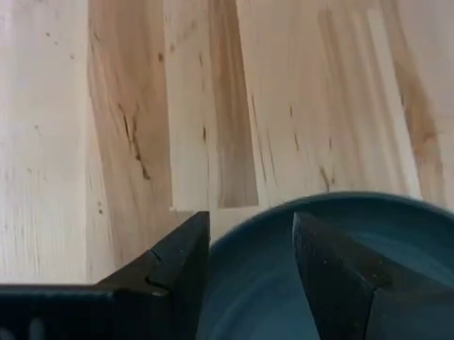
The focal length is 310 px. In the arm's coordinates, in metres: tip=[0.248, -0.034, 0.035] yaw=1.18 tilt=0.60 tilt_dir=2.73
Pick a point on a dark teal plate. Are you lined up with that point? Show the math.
Dark teal plate: at (254, 305)
Where the gripper would land if lowered vertically: (248, 232)
Error right in the image: about 0.003 m
Error up in the image: about -0.033 m
Image right, in the arm's axes = (cos(yaw), sin(yaw)) = (cos(1.18), sin(1.18)) = (0.381, 0.925)
Image up, in the arm's axes = (-sin(yaw), cos(yaw)) = (-0.925, 0.381)
Move = error right * image right + error up * image up = 0.003 * (0.381, 0.925) + (-0.033) * (-0.925, 0.381) = (0.032, -0.010) m
New position = tip + move = (0.248, -0.034) + (0.032, -0.010) = (0.280, -0.044) m
Length of the move = sqrt(0.032^2 + (-0.010)^2) = 0.034 m
Lined up (within 0.02 m)? 0.034 >= 0.02, so no
